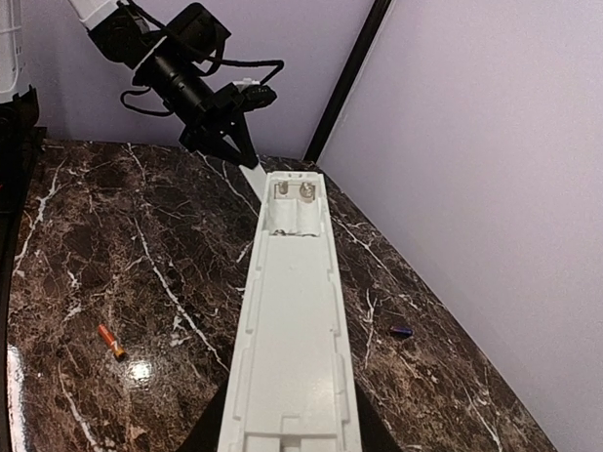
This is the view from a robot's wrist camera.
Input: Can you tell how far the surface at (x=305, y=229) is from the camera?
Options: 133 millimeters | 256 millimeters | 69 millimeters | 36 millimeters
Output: 133 millimeters
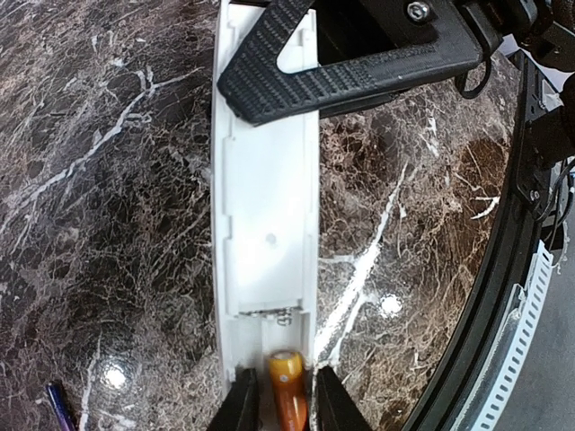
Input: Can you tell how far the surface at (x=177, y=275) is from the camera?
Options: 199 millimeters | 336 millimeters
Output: 199 millimeters
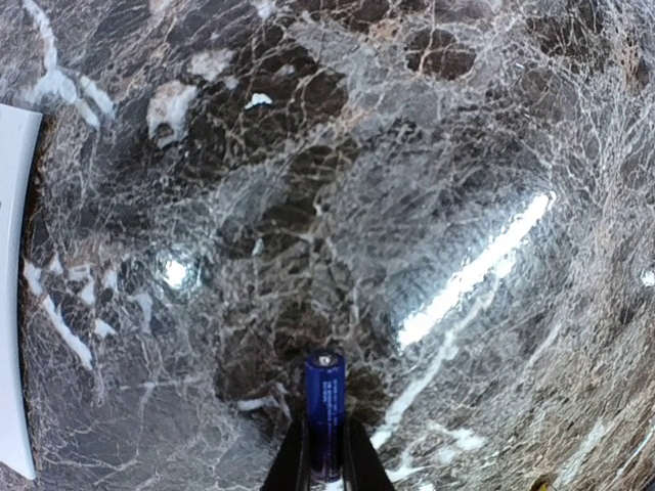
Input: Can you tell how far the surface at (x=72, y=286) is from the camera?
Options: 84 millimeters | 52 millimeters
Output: 84 millimeters
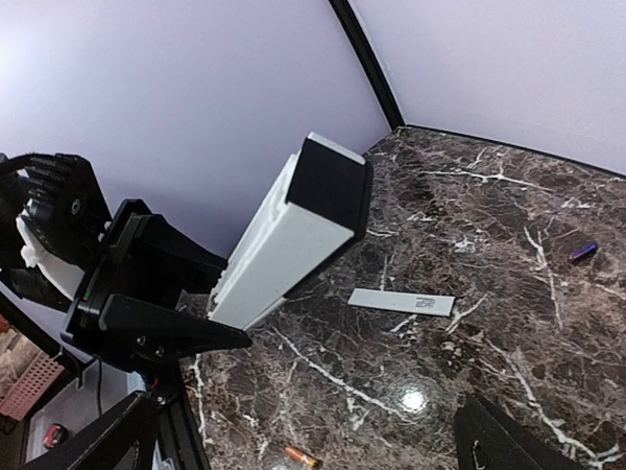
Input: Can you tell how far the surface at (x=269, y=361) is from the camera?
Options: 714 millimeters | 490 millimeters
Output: 490 millimeters
